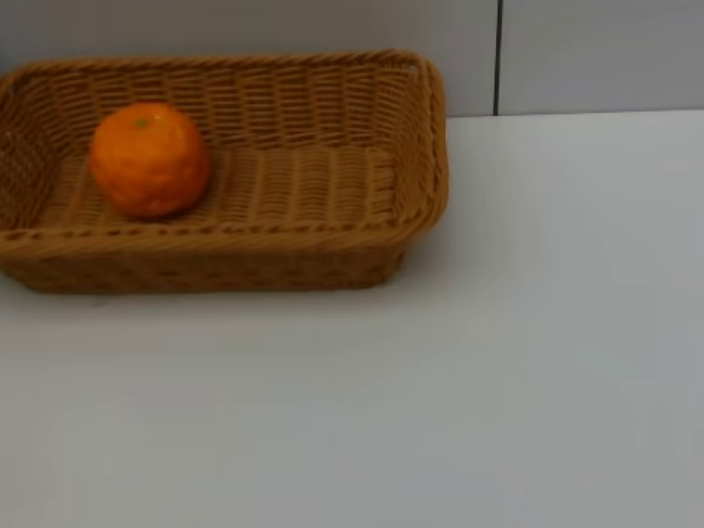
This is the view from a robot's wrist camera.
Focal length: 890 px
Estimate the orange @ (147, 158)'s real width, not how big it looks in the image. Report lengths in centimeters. Approximately 7.3 centimeters.
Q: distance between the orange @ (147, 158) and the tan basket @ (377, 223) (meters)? Around 0.167 meters.
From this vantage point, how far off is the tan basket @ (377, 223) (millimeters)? 488 millimeters from the camera.
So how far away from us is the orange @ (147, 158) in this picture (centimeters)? 55.7 centimeters or so.
